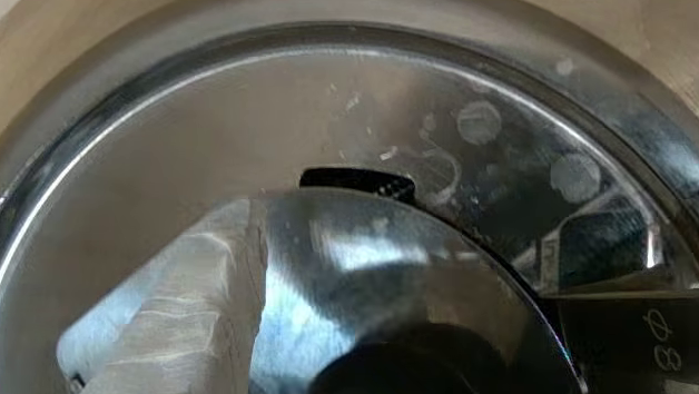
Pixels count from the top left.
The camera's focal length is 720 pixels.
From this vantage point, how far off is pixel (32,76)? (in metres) 0.205 m.
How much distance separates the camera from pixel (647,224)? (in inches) 5.8 in.
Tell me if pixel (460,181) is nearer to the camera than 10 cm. No.
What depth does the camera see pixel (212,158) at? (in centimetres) 19.1 cm.
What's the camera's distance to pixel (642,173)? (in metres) 0.152 m.
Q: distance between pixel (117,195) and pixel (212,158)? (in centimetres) 3.0 cm.
